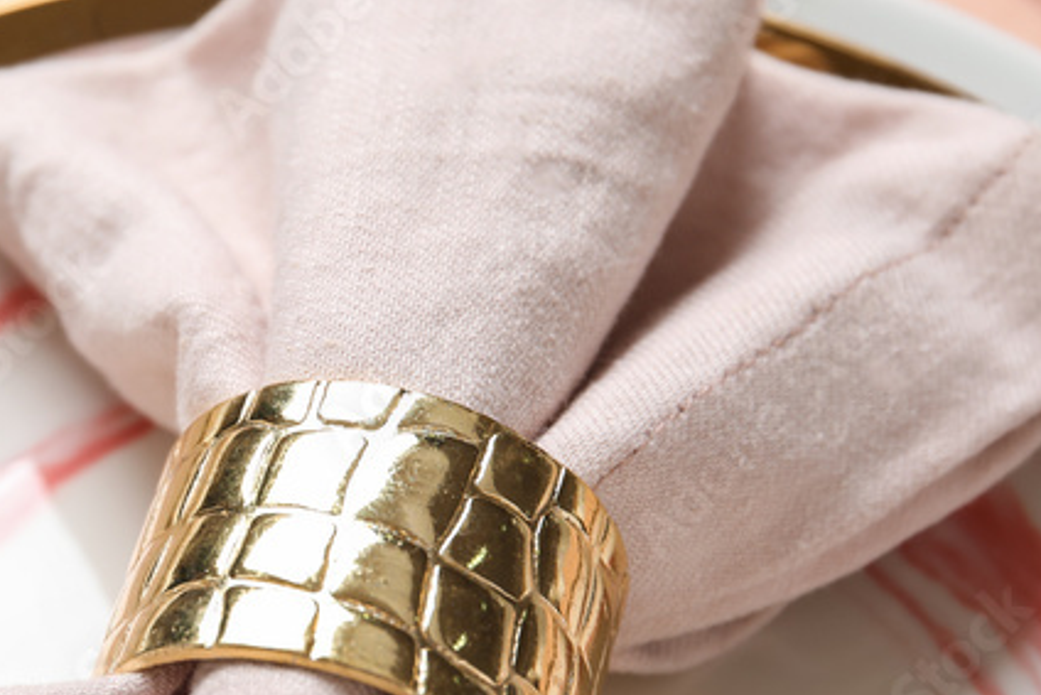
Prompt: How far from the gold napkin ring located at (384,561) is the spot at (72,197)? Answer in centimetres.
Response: 6.5 cm

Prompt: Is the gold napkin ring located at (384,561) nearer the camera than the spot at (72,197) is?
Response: yes

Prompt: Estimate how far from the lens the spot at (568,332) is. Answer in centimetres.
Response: 27.7 cm

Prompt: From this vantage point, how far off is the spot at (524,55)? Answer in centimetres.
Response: 28.8 cm

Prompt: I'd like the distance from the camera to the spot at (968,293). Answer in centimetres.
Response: 29.1 cm

